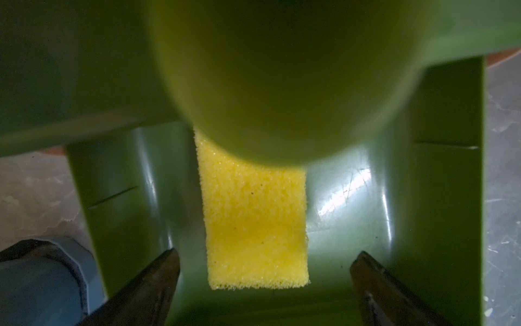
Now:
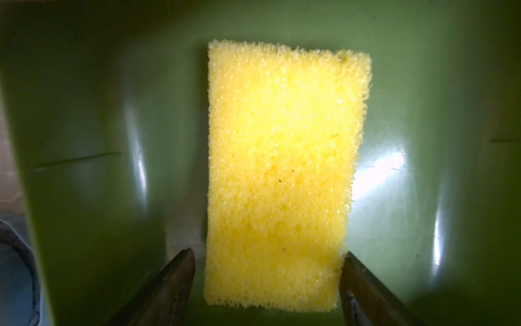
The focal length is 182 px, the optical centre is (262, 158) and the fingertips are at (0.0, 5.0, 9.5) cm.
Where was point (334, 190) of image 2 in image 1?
[292, 195]
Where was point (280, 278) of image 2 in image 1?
[263, 264]
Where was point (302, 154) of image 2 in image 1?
[266, 172]
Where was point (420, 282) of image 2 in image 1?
[382, 260]
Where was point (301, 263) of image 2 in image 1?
[277, 251]
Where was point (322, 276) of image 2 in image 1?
[294, 258]
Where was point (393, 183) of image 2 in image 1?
[347, 183]
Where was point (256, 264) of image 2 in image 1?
[243, 255]
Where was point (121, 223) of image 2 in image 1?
[146, 236]
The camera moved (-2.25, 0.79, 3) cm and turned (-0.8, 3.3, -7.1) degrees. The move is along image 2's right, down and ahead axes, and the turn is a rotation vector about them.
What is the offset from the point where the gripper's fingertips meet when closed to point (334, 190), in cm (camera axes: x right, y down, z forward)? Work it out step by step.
Match in image 1: (292, 195)
Lens distortion: small
Corrected for the turn = (292, 195) rotated by (0.8, -3.3, 7.1) degrees = (277, 195)
Parallax in x = 277 - 334 = -57 px
Pixels from centre = 277 - 262 = 15 px
Depth = (focal length * move right - pixels from centre * move ahead) / parallax = (182 * (-2.25) - 15 * 3) / (-57) = (-409.5 - 45) / (-57) = -454.5 / (-57) = 8.0 cm
Right of the camera = (x - centre x) * depth / focal length = (334 - 262) * 8.0 / 182 = 3.2 cm
Down from the camera = (y - centre y) * depth / focal length = (190 - 158) * 8.0 / 182 = 1.4 cm
From the fingertips = (right, down, depth) - fingertips = (3.2, 1.4, 8.0) - (0.0, 5.0, 9.5) = (3.2, -3.6, -1.5) cm
Between the fingers? no
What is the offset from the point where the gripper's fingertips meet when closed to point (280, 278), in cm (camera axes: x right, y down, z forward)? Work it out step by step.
Match in image 1: (263, 264)
Lens distortion: small
Corrected for the turn = (263, 264) rotated by (0.8, -3.3, 7.1) degrees = (240, 260)
Parallax in x = 240 - 280 = -40 px
Pixels from centre = 240 - 262 = -22 px
Depth = (focal length * move right - pixels from centre * move ahead) / parallax = (182 * (-2.25) - (-22) * 3) / (-40) = (-409.5 - (-66)) / (-40) = -343.5 / (-40) = 8.6 cm
Right of the camera ~ 0.9 cm
Down from the camera ~ 5.3 cm
From the fingertips = (right, down, depth) - fingertips = (0.9, 5.3, 8.6) - (0.0, 5.0, 9.5) = (0.9, 0.3, -0.9) cm
Between the fingers? yes
